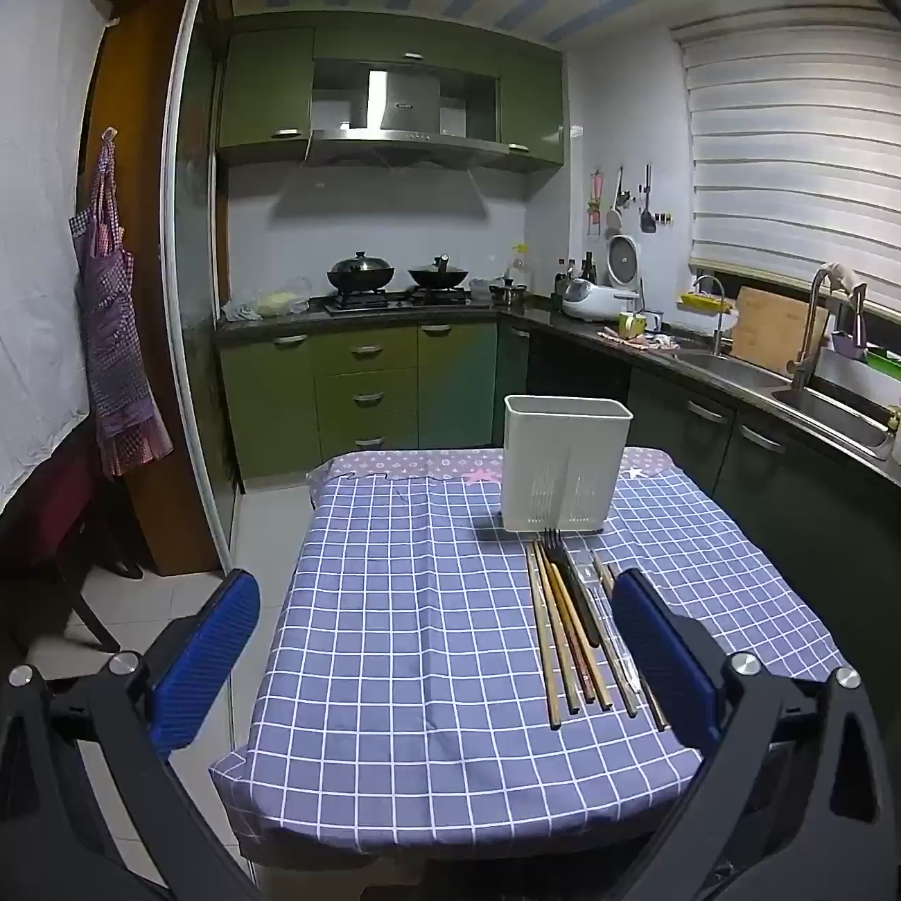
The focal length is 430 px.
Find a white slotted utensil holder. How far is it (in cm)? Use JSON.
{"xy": [565, 466], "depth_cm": 47.8}
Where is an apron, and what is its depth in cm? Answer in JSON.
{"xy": [117, 333], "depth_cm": 90.3}
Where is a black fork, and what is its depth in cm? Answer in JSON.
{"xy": [567, 579], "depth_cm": 43.8}
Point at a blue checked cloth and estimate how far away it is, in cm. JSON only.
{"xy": [412, 624], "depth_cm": 38.7}
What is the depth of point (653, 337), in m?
1.346
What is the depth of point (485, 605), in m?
0.411
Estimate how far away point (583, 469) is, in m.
0.478
